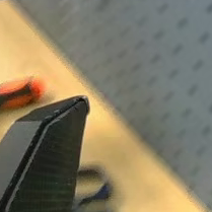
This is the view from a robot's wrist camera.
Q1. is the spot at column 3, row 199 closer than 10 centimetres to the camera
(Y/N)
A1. Y.

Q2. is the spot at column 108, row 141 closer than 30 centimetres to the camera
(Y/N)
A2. N.

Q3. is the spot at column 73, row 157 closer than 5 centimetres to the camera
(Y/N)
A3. N.

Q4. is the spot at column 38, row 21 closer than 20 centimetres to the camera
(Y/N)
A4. N.

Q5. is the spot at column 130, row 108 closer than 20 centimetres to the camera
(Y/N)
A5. N.

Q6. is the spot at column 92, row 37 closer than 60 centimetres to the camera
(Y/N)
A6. Y.

